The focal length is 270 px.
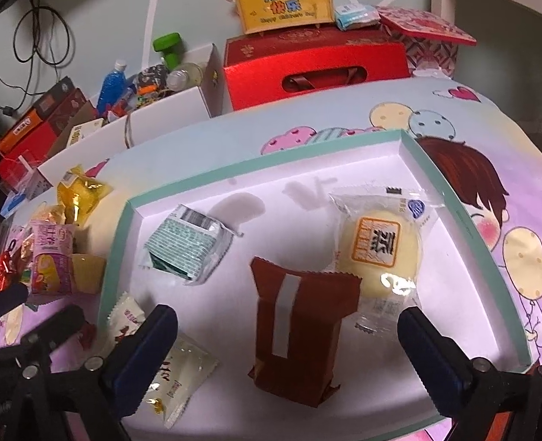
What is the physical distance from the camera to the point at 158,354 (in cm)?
8.4

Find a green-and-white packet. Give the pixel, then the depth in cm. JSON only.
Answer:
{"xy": [188, 244], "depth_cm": 19.9}

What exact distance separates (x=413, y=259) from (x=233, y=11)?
672 millimetres

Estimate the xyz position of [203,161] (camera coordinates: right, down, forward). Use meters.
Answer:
(-0.081, -0.071, 0.309)

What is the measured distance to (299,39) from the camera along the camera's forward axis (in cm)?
42.8

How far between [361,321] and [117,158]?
415 mm

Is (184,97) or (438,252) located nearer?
(438,252)

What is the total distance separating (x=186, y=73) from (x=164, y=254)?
0.394 m

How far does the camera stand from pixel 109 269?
0.206 m

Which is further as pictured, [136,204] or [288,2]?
[288,2]

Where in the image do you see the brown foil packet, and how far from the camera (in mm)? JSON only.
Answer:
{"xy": [302, 333], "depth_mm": 118}

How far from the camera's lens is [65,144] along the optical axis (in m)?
0.496

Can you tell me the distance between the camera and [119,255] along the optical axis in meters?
0.224

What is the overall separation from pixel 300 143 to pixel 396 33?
0.382 meters

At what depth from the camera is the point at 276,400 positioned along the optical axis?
14.1cm

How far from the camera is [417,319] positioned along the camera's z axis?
87mm

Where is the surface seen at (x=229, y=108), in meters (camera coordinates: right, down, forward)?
(-0.084, -0.222, 0.494)

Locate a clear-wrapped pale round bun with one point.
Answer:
(380, 250)

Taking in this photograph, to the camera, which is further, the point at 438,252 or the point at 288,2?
the point at 288,2

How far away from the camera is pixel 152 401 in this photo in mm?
136
